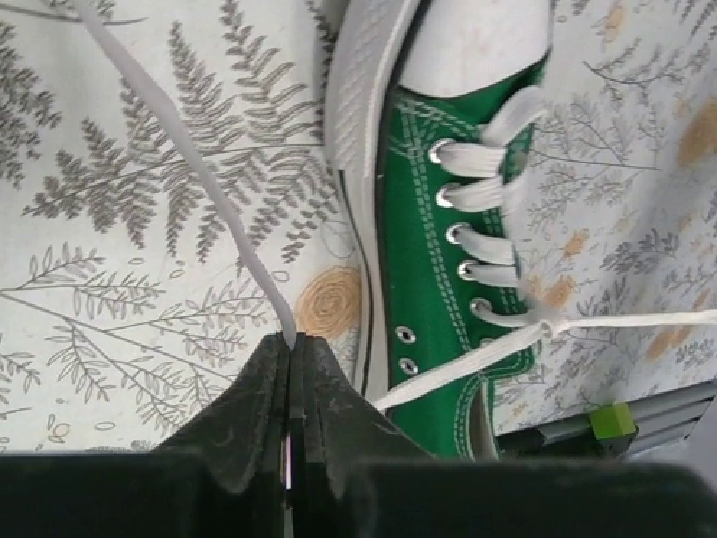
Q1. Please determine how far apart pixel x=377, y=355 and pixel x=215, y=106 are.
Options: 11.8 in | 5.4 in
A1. 5.4 in

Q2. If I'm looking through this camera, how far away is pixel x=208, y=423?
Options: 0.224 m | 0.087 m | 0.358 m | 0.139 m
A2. 0.087 m

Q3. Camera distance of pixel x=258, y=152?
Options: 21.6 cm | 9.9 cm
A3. 21.6 cm

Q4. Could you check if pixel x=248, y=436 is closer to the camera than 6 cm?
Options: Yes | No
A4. No

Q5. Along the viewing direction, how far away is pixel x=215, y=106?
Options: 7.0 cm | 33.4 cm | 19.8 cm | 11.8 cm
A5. 19.8 cm

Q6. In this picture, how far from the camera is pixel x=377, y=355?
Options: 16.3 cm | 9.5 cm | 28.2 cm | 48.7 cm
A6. 28.2 cm

